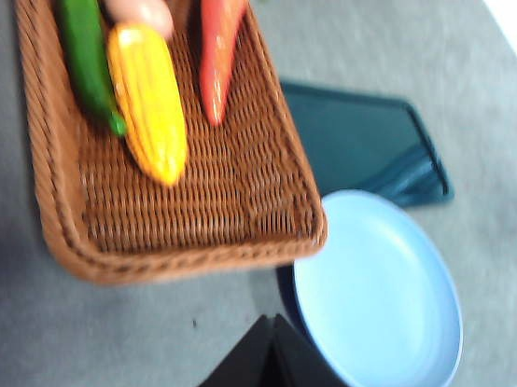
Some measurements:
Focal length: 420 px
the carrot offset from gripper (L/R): 0.047m to the left
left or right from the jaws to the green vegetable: left
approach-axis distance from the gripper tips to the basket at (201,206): 0.222m
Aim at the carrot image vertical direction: up
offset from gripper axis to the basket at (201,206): 0.059m to the left and 0.036m down
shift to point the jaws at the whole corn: 0.089m to the left and 0.049m up
